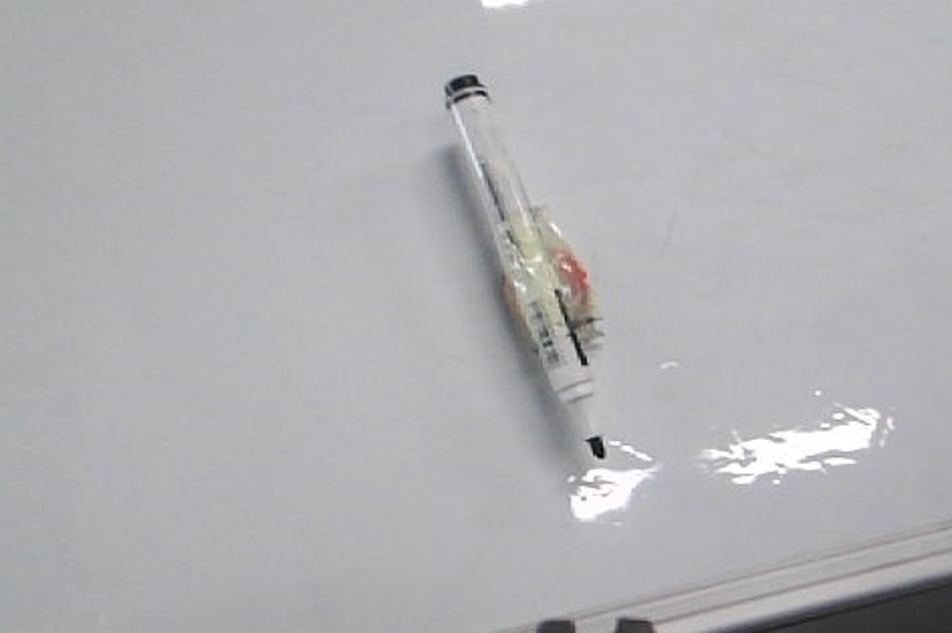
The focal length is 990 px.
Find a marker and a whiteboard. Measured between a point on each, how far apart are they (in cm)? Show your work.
Marker: pixel (545, 283), depth ≈ 33.1 cm
Whiteboard: pixel (263, 454), depth ≈ 33.9 cm
Difference across the image ≈ 11.2 cm
Depth difference = 33.9 − 33.1 = 0.8 cm
Straight-line distance = √(difference across the image² + depth difference²) = √(11.2² + 0.8²) = 11.2 cm
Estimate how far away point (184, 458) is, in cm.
33.6
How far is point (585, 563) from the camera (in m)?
0.345
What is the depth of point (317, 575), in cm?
33.5
